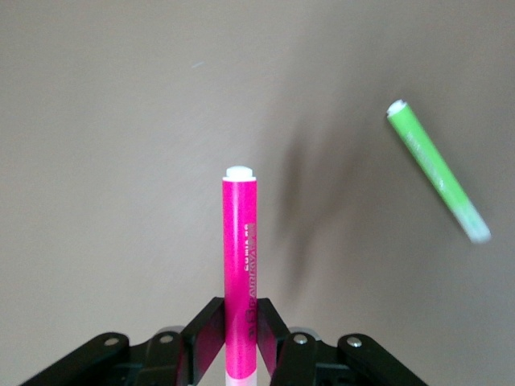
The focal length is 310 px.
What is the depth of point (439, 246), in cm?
25.7
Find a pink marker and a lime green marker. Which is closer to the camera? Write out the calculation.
Pink marker: at (238, 185), depth ≈ 13.8 cm
Lime green marker: at (403, 120), depth ≈ 23.5 cm
Comparison: 13.8 < 23.5
Closer: pink marker
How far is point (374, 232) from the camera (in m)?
0.257
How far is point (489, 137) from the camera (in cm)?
24.3
